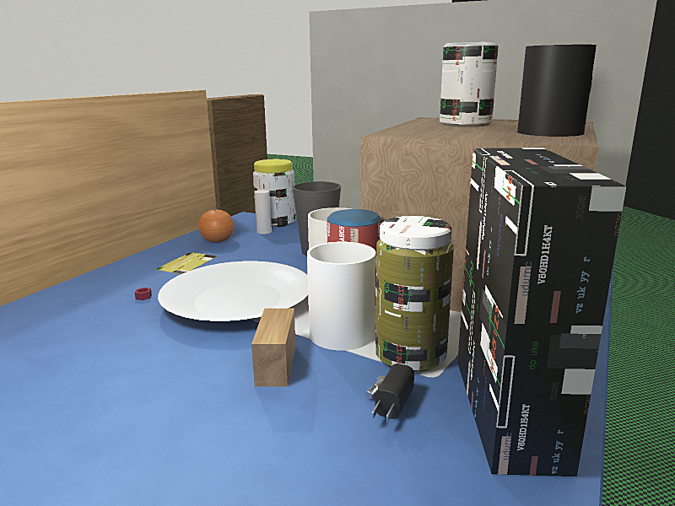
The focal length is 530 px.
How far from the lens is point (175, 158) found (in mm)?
1056

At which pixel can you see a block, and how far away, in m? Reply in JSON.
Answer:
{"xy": [273, 347], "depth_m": 0.502}

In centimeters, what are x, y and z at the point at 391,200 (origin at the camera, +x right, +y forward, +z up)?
(6.7, 65.6, 6.5)

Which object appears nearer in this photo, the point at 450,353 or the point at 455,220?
the point at 450,353

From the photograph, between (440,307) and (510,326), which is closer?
(510,326)

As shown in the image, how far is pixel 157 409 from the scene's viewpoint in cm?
48.3

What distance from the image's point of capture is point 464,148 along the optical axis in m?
0.60

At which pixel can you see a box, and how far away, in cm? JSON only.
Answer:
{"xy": [535, 304], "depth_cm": 35.4}

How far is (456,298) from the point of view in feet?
2.17

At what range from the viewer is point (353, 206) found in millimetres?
1399

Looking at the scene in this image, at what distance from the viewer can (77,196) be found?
871mm

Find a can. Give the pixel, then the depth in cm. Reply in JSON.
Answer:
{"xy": [468, 83], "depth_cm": 71.8}

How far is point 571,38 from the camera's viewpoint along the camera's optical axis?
1.06m

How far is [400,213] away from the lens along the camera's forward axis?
2.156 ft

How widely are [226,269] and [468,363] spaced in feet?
1.33

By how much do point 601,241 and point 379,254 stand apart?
0.720ft

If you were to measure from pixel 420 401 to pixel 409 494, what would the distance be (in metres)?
0.12

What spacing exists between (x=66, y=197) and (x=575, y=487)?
0.81m

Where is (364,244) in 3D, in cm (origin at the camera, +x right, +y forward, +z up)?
(3.2, 62.3, 1.0)

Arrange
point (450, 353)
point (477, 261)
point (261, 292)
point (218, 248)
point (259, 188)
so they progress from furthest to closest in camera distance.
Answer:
point (259, 188)
point (218, 248)
point (261, 292)
point (450, 353)
point (477, 261)

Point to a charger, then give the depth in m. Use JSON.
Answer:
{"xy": [394, 391], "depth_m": 0.458}
